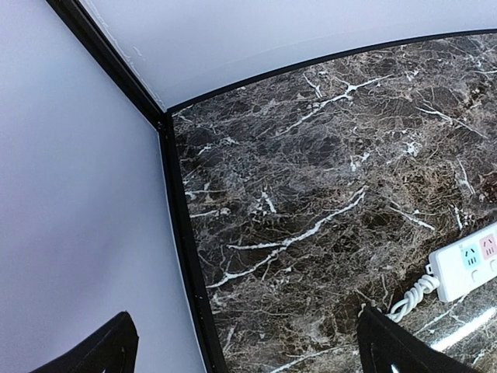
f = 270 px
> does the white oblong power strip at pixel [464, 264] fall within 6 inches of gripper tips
Nope.
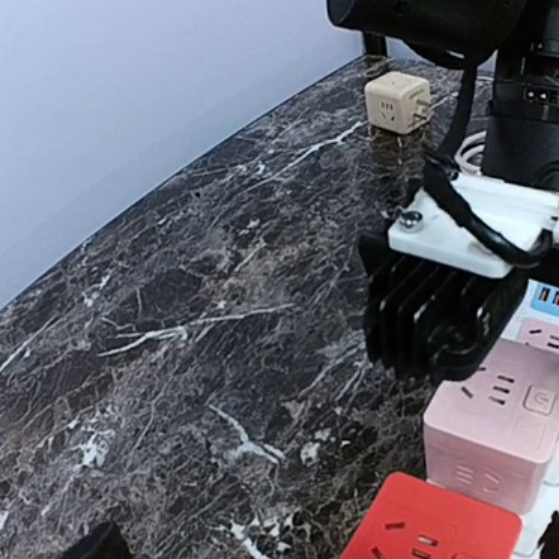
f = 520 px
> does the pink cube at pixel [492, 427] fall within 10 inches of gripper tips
Yep.
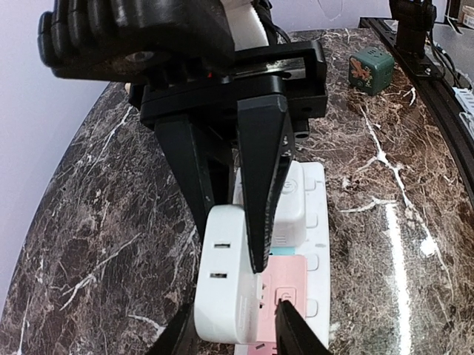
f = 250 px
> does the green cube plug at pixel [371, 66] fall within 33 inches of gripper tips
Yep.
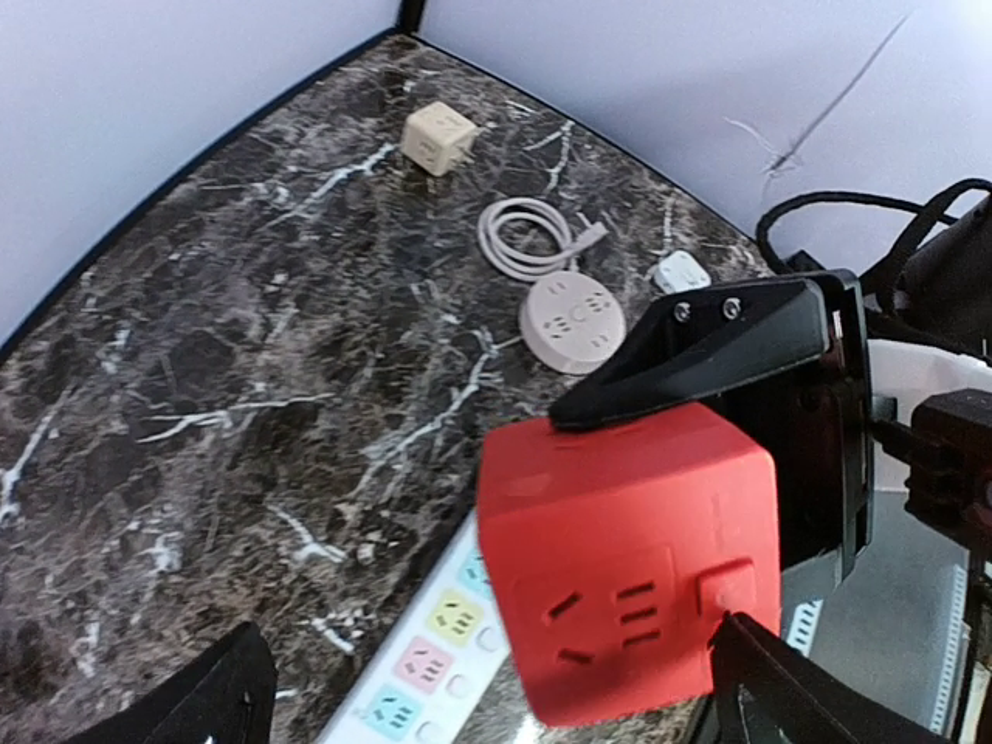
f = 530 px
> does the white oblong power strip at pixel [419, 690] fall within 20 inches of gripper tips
Yep.
